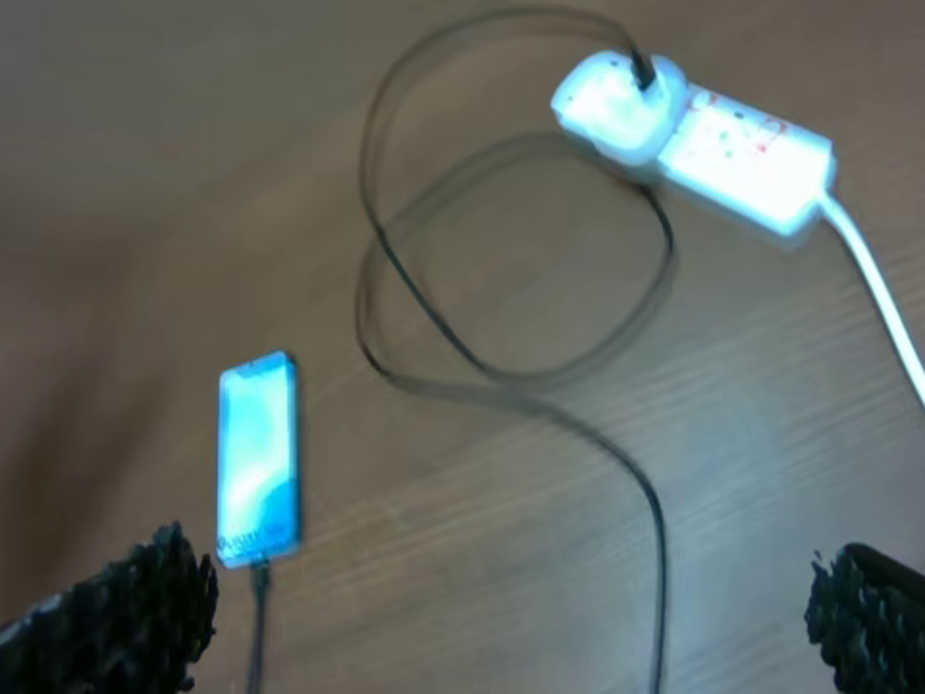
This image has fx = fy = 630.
Nudge the white plug at <673, 132> a little leftward in the picture: are the phone at <257, 432> and the white plug at <673, 132> then further apart or closer together?

closer together

Viewed in portrait after a clockwise quarter-turn, does the white plug at <673, 132> lie toward the top or bottom?

bottom

